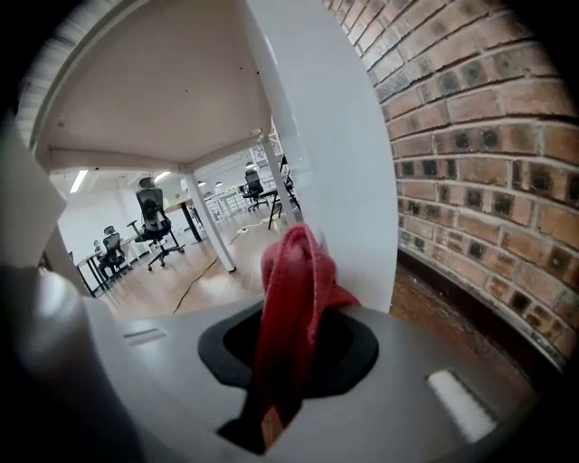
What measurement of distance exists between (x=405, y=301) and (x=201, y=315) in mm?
531

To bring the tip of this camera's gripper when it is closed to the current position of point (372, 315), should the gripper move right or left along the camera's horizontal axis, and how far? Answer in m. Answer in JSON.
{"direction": "right", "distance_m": 0.048}

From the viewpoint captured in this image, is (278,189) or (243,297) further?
(278,189)

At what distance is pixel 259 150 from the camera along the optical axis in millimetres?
2679

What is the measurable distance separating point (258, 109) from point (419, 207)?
0.607 metres

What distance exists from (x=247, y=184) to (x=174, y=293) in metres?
3.440

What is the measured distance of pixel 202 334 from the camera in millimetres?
43

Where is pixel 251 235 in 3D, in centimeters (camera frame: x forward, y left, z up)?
(150.5, 47.7, -9.5)

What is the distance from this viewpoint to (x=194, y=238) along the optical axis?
2495 millimetres

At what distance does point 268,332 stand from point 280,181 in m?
0.765

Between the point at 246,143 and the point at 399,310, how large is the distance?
1006 mm

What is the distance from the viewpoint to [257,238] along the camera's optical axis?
1349 mm

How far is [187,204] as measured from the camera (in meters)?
2.164

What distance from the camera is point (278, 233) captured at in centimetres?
129.4

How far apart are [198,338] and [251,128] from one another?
0.740 metres

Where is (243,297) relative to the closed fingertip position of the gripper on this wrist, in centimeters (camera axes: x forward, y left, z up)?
(48.8, 23.1, -28.9)

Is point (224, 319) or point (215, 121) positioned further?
point (215, 121)

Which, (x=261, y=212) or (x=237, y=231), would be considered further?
(x=261, y=212)

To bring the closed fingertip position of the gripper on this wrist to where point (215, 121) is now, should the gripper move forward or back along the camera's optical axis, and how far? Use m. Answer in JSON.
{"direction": "forward", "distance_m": 0.255}

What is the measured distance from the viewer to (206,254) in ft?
4.371

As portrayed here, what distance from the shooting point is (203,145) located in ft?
1.673

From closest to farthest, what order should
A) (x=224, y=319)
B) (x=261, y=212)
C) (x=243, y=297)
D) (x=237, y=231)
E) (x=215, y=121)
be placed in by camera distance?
(x=224, y=319)
(x=215, y=121)
(x=243, y=297)
(x=237, y=231)
(x=261, y=212)

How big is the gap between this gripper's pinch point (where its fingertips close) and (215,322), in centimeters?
6.2

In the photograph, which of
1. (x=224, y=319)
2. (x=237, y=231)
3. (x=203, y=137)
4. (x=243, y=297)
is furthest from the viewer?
(x=237, y=231)

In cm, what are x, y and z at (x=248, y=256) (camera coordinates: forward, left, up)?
(101.6, 34.7, -22.7)

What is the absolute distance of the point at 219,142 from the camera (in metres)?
0.563

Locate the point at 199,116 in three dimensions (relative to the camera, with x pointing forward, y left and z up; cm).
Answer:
(29.2, 28.1, 33.3)
